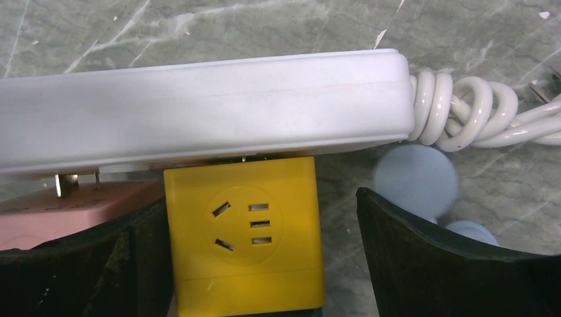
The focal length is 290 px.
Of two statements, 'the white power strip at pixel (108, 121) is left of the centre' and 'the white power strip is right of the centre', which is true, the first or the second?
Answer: the first
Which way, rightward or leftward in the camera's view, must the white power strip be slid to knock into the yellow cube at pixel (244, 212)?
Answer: rightward
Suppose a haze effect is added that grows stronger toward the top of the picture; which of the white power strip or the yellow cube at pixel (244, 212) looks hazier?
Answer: the white power strip
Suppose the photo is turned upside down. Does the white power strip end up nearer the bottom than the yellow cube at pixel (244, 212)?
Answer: yes
